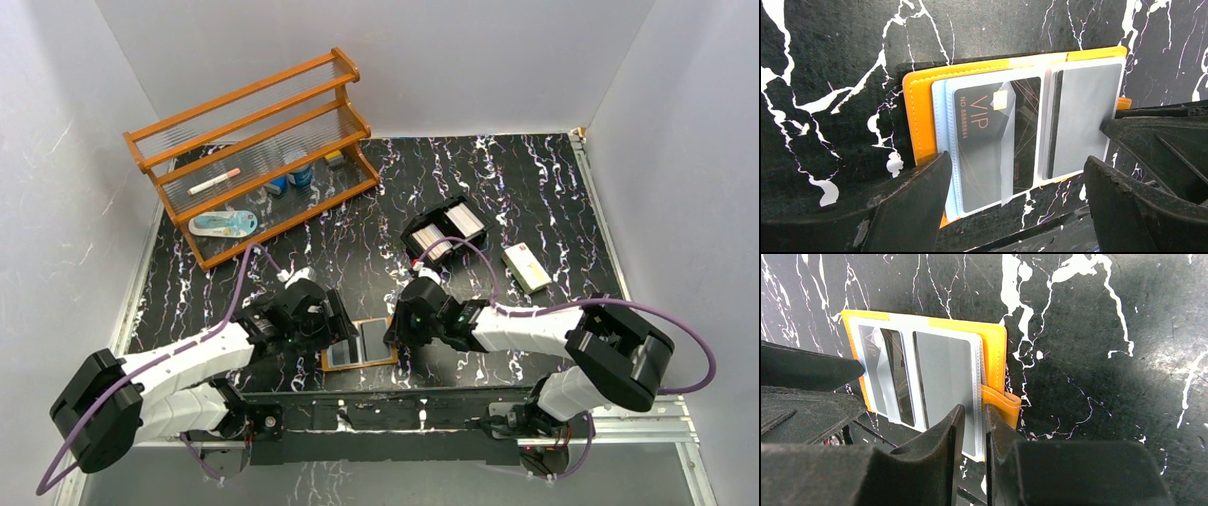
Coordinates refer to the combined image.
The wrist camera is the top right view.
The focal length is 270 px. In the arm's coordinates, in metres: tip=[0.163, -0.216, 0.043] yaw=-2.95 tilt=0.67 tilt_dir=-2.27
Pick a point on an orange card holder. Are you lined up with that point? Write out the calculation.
Orange card holder: pixel (918, 119)
Where the gripper would land if it went straight down: (998, 144)
Gap right in the picture: about -0.042 m
Gap up in the picture: about 0.025 m
Picture right, in the arm's axes = (cos(yaw), sin(yaw)) = (cos(-2.95), sin(-2.95)) = (-0.982, -0.190)
Picture up, in the arm's axes = (-sin(yaw), cos(yaw)) = (0.190, -0.982)
Move = gap right * picture right + gap up * picture up = -0.042 * (-0.982, -0.190) + 0.025 * (0.190, -0.982) = (0.046, -0.017) m
Target = tip + move = (0.163, -0.216) + (0.046, -0.017) = (0.209, -0.233) m
Length of the move = sqrt(0.046^2 + (-0.017)^2) = 0.049 m
Lined up (within 0.02 m)? 0.049 >= 0.02, so no
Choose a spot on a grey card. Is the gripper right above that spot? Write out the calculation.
Grey card: pixel (1083, 115)
Where the gripper would land if it went straight down: (998, 144)
Gap right in the picture: about 0.068 m
Gap up in the picture: about 0.003 m
Picture right, in the arm's axes = (cos(yaw), sin(yaw)) = (cos(-2.95), sin(-2.95)) = (-0.982, -0.190)
Picture up, in the arm's axes = (-sin(yaw), cos(yaw)) = (0.190, -0.982)
Move = gap right * picture right + gap up * picture up = 0.068 * (-0.982, -0.190) + 0.003 * (0.190, -0.982) = (-0.066, -0.016) m
Target = tip + move = (0.163, -0.216) + (-0.066, -0.016) = (0.097, -0.232) m
Length of the move = sqrt((-0.066)^2 + (-0.016)^2) = 0.068 m
Lined up (within 0.02 m)? 0.068 >= 0.02, so no
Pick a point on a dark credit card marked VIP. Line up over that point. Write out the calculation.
Dark credit card marked VIP: pixel (984, 132)
Where the gripper would land if it went straight down: (998, 144)
Gap right in the picture: about -0.008 m
Gap up in the picture: about 0.010 m
Picture right, in the arm's axes = (cos(yaw), sin(yaw)) = (cos(-2.95), sin(-2.95)) = (-0.982, -0.190)
Picture up, in the arm's axes = (-sin(yaw), cos(yaw)) = (0.190, -0.982)
Move = gap right * picture right + gap up * picture up = -0.008 * (-0.982, -0.190) + 0.010 * (0.190, -0.982) = (0.010, -0.008) m
Target = tip + move = (0.163, -0.216) + (0.010, -0.008) = (0.173, -0.224) m
Length of the move = sqrt(0.010^2 + (-0.008)^2) = 0.013 m
Lined up before the move (within 0.02 m)? 0.013 < 0.02, so yes
